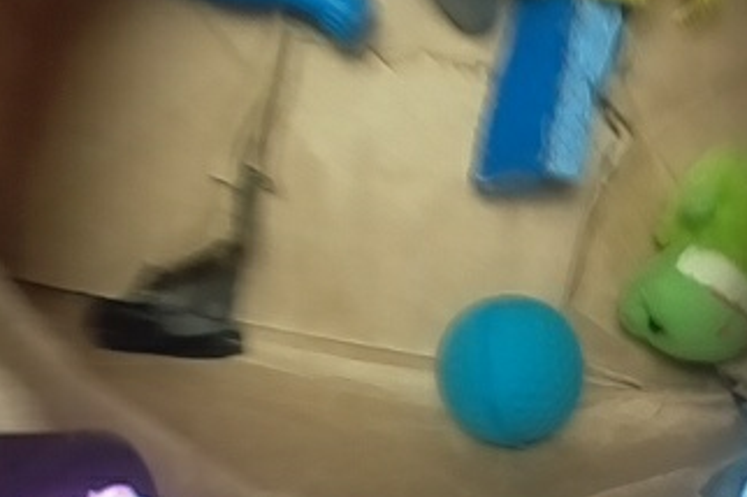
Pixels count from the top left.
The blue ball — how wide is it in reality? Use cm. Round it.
4cm
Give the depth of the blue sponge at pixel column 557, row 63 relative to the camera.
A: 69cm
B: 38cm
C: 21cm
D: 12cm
C
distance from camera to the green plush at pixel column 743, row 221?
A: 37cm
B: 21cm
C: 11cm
B
